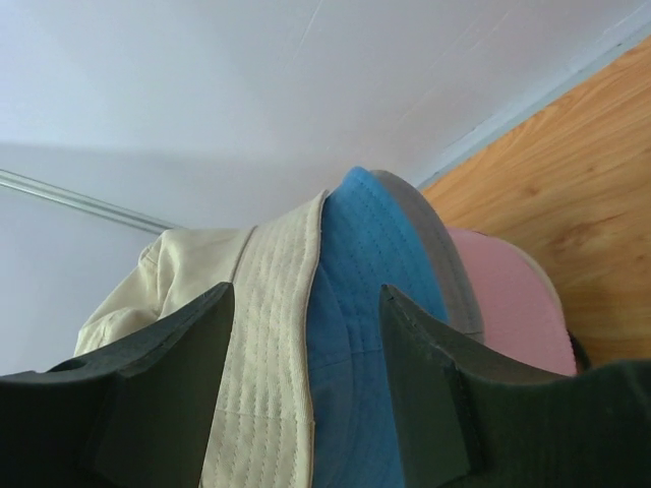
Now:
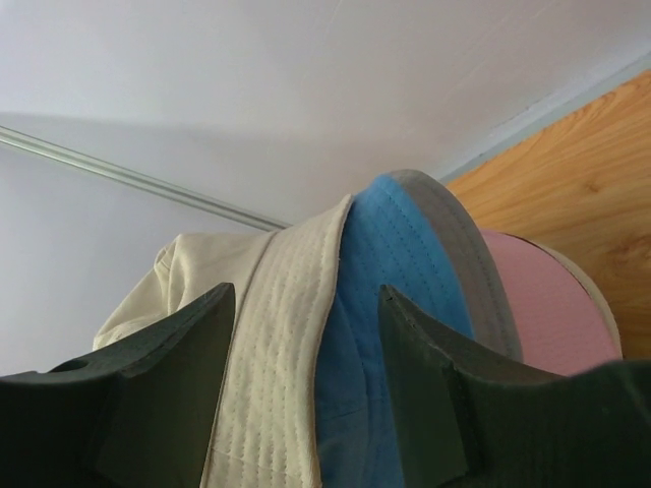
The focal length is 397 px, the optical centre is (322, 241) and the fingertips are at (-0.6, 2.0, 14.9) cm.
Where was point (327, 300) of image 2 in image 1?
[312, 263]
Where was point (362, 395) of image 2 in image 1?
[346, 348]
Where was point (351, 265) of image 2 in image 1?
[331, 240]
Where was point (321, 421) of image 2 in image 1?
[312, 368]
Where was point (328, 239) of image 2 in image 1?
[309, 216]
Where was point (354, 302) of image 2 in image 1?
[334, 269]
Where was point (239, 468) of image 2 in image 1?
[236, 421]
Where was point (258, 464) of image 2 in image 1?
[255, 413]
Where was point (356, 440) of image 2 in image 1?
[342, 388]
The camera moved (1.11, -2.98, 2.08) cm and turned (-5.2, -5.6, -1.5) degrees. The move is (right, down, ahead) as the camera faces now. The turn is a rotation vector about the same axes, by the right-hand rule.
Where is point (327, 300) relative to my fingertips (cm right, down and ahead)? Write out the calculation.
In image 1: (312, 263)
Lens distortion: small
Corrected for the turn = (312, 263) rotated by (5.2, 5.6, 1.5) degrees = (351, 227)
Shift in y = 227 - 300 = -73 px
Pixels from centre = 227 - 241 = -14 px
Depth = (focal length * move down - pixels from centre * move ahead) / shift = (397 * (-2.98) - (-14) * 2.08) / (-73) = (-1183.06 - (-29.12)) / (-73) = -1153.94 / (-73) = 15.8 cm
Right of the camera = (x - centre x) * depth / focal length = (327 - 322) * 15.8 / 397 = 0.2 cm
Down from the camera = (y - centre y) * depth / focal length = (300 - 241) * 15.8 / 397 = 2.3 cm
From the fingertips = (right, down, depth) - fingertips = (0.2, 2.3, 15.8) - (-0.6, 2.0, 14.9) = (0.8, 0.3, 0.9) cm
Would the fingertips close on that exact spot? yes
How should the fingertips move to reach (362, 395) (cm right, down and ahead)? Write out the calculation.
In image 1: (346, 348)
Lens distortion: small
Corrected for the turn = (346, 348) rotated by (5.2, 5.6, 1.5) degrees = (382, 312)
Shift in y = 312 - 395 = -83 px
Pixels from centre = 312 - 241 = 71 px
Depth = (focal length * move down - pixels from centre * move ahead) / shift = (397 * (-2.98) - 71 * 2.08) / (-83) = (-1183.06 - 147.68) / (-83) = -1330.74 / (-83) = 16.0 cm
Right of the camera = (x - centre x) * depth / focal length = (362 - 322) * 16.0 / 397 = 1.6 cm
Down from the camera = (y - centre y) * depth / focal length = (395 - 241) * 16.0 / 397 = 6.2 cm
From the fingertips = (right, down, depth) - fingertips = (1.6, 6.2, 16.0) - (-0.6, 2.0, 14.9) = (2.2, 4.2, 1.1) cm
Would the fingertips close on that exact spot? no
